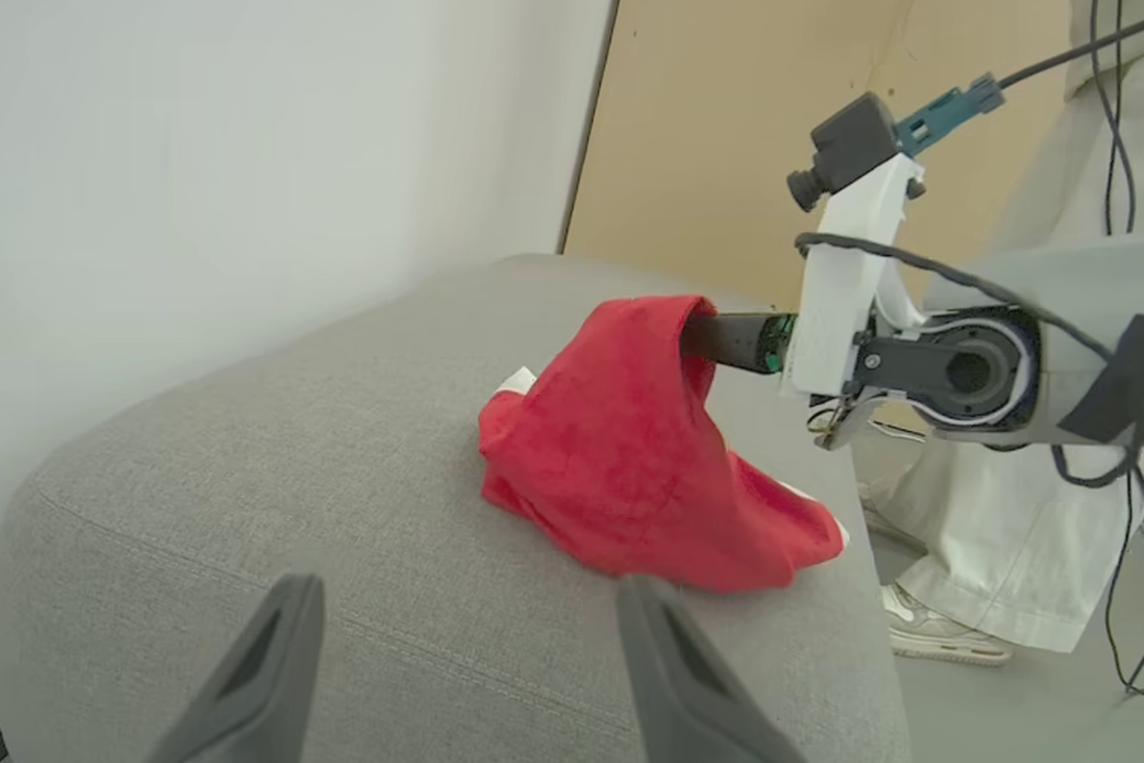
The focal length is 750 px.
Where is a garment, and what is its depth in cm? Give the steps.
Location: (616, 466)
Edge pixels: (566, 348), (707, 588)
Span in pixels = sqrt((707 - 566)^2 + (588 - 348)^2) = 278 px
True span ≈ 14.7 cm
Distance = focal length * true span / span in pixels = 750 * 14.7 / 278 = 39.7 cm
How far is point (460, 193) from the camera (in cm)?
117.2
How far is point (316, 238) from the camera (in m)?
0.825
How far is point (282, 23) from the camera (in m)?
0.643
